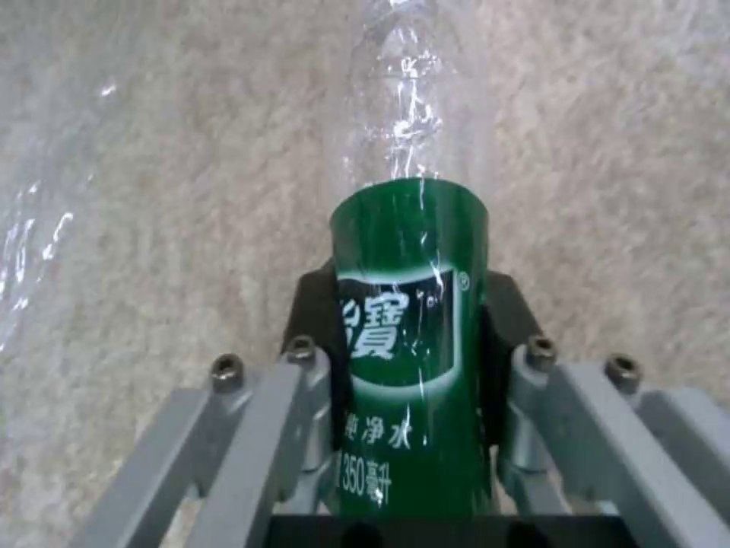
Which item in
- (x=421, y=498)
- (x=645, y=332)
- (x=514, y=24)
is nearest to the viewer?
(x=421, y=498)

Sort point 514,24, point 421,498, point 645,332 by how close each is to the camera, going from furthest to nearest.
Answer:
1. point 514,24
2. point 645,332
3. point 421,498

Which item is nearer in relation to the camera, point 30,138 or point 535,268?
point 535,268

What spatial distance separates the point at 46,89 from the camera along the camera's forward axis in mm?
208

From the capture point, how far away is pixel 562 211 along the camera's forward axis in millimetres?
157

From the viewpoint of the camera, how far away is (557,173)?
16.0cm

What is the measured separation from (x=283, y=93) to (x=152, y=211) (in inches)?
3.11

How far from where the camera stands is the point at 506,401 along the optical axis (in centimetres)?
9.1

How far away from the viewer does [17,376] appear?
0.585 feet

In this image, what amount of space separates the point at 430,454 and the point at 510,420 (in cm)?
2.0

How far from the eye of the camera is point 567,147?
0.161 metres

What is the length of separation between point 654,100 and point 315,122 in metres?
0.152

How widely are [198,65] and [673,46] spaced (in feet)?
0.748

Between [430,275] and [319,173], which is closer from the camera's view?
[430,275]

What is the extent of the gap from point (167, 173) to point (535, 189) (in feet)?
0.580

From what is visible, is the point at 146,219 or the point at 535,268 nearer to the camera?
the point at 535,268

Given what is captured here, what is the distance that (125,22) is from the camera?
0.209 metres

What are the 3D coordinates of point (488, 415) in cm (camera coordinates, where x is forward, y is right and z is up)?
(9.9, 3.3, -2.8)

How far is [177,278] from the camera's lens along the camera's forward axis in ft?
0.577

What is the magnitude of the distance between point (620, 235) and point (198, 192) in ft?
0.628

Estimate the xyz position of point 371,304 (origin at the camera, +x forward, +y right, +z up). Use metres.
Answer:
(0.100, 0.002, -0.006)

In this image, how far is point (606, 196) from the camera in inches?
6.11

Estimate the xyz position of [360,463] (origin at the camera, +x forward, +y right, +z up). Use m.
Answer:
(0.094, -0.001, -0.036)
